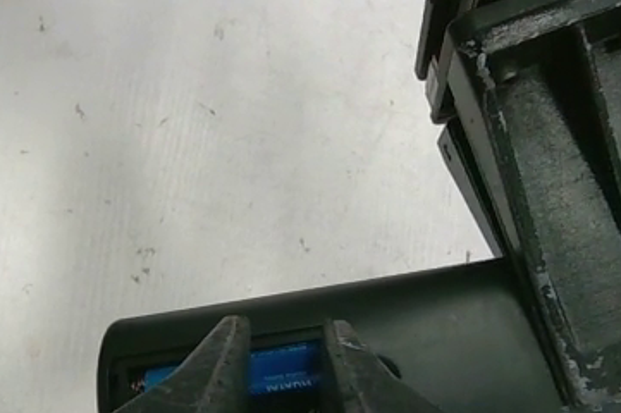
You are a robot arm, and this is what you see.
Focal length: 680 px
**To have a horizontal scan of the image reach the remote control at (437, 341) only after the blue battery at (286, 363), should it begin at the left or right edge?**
left

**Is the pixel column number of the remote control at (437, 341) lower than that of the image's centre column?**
no

